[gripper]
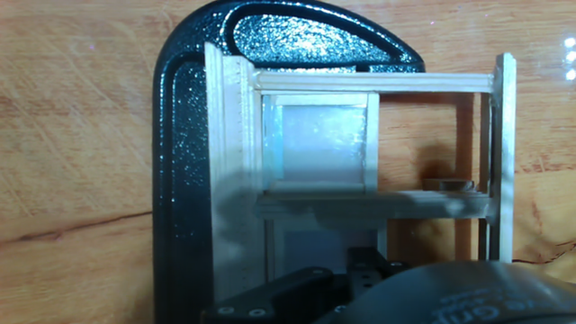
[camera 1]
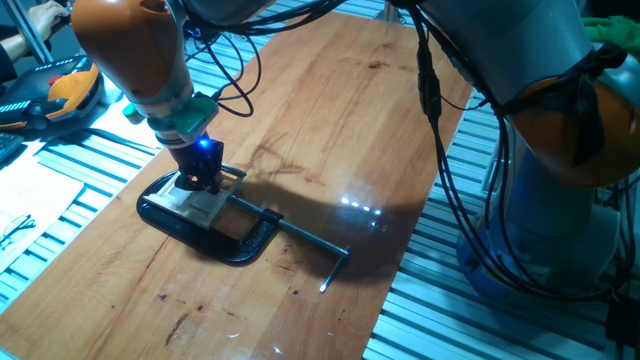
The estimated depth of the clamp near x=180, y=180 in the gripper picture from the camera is 21.3 centimetres.
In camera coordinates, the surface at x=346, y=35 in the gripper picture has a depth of 20.8 centimetres.
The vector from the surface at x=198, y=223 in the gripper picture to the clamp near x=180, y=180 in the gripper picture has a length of 2.5 centimetres.
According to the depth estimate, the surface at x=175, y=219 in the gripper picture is 21.4 centimetres from the camera.
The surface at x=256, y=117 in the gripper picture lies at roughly 20.2 centimetres from the camera.
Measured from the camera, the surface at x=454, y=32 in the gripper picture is 23.1 centimetres away.
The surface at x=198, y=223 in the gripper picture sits 21.5 centimetres from the camera.
